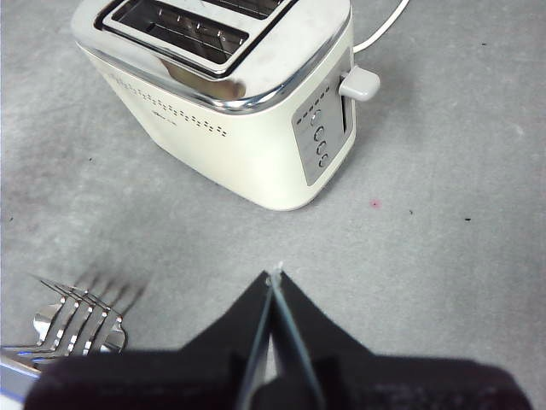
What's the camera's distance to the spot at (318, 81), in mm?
298 mm
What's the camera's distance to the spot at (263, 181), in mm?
355 mm
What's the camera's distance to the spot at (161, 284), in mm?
420 mm
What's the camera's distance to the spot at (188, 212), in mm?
455 mm
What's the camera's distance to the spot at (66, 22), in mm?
687 mm
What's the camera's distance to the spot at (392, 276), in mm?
375 mm
